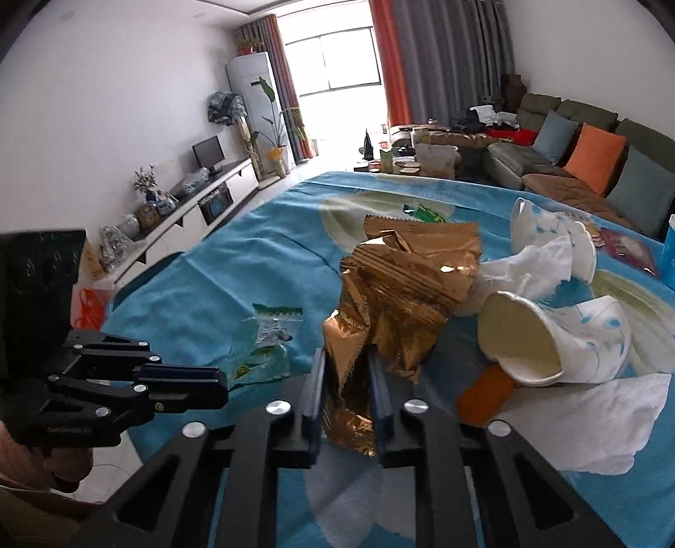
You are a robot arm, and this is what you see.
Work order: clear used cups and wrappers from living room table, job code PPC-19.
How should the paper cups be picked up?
Grip them gently so their thin sides don't get crushed.

How far into the scene is the spot at column 358, row 189, counting from the camera, in millimeters?
370 mm.

Estimate how far from the lens the spot at column 163, row 430 is. Use millimeters.
143 mm.

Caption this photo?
A gripper clutches a shiny crumpled wrapper over a littered table in a bright living room.

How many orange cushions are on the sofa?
One orange cushion

distance from camera to the spot at column 172, row 391, in millimeters?
126 mm.

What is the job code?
The job code is PPC-19.

At what distance from the camera does the orange scrap at column 484, row 390 appear, in millimeters?
110 mm.

